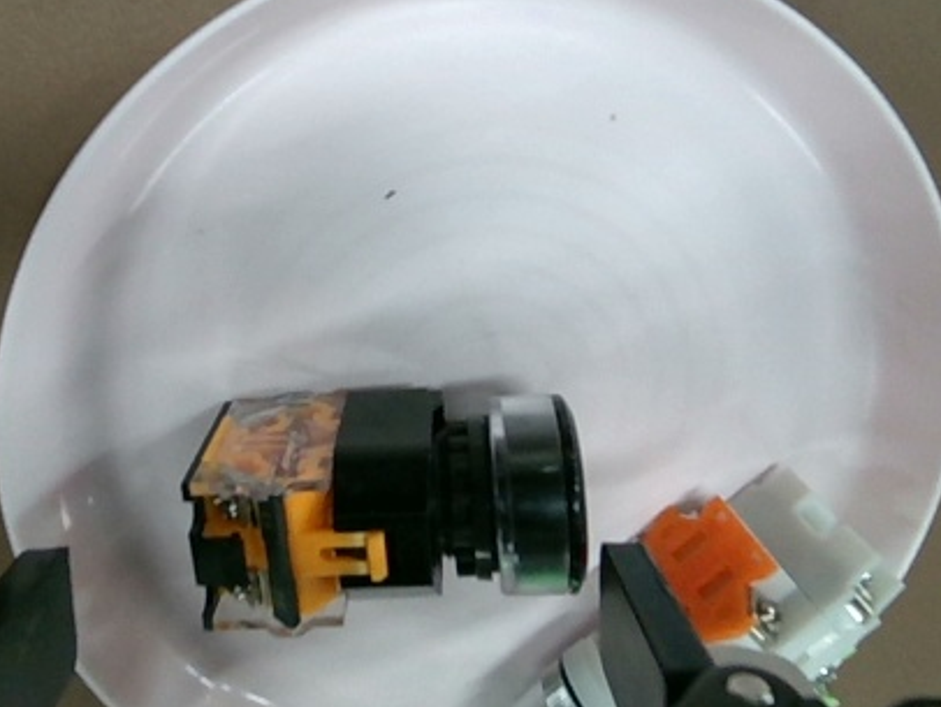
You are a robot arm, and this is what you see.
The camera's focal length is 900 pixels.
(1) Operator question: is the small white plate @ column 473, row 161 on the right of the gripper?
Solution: Yes.
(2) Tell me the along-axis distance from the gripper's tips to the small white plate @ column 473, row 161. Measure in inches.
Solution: 0.6 in.
